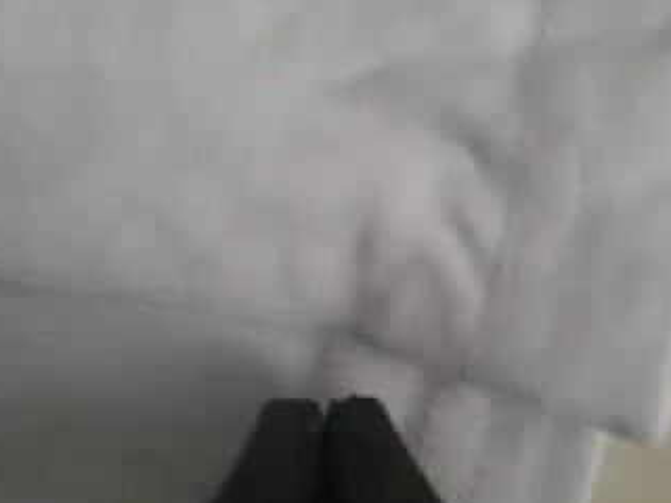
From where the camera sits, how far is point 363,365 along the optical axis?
0.13m

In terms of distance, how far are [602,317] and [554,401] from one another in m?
0.01

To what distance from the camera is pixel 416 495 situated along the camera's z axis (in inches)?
3.72

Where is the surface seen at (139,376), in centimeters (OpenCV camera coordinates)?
(-2.5, 1.6, 13.1)

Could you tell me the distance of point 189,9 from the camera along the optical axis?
0.12 meters

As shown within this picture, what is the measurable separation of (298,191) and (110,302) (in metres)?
0.03

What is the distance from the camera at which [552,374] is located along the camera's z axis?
12.5 cm

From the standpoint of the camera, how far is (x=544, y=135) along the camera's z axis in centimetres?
12.2

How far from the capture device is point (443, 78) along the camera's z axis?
123mm

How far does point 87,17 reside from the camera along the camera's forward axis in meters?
0.13

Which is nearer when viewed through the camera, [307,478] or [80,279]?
[307,478]

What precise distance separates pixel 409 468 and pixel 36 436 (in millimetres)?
57

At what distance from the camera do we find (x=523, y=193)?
123mm

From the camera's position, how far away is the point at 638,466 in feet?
0.42

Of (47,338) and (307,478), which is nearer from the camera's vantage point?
(307,478)

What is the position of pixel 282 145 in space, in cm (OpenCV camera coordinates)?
(-0.7, -1.3, 12.5)

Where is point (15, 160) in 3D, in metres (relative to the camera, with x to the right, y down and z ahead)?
(-0.040, -0.011, 0.128)

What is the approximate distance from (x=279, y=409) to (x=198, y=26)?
0.156 feet

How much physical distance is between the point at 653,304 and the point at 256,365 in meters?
0.05
